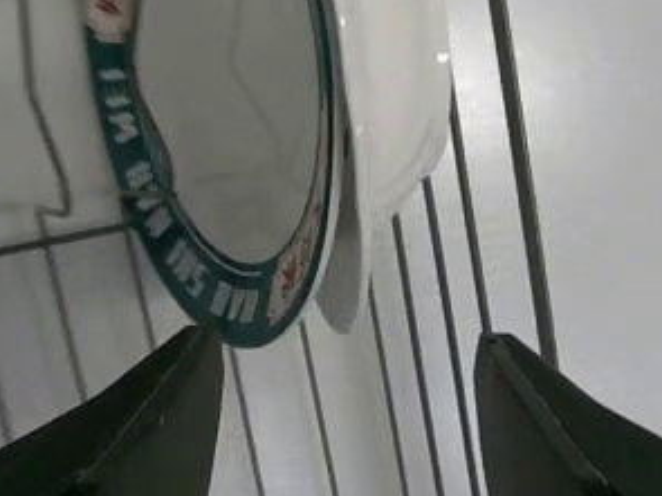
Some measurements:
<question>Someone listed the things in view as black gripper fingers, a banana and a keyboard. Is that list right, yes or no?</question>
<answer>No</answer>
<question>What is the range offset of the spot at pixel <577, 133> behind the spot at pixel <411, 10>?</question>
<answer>18 centimeters</answer>
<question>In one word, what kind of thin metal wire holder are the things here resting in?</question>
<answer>Rack</answer>
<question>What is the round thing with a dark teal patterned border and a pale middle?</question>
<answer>A patterned plate</answer>
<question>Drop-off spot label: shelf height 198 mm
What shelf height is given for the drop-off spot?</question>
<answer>198 mm</answer>
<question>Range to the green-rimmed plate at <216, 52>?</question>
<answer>28 centimeters</answer>
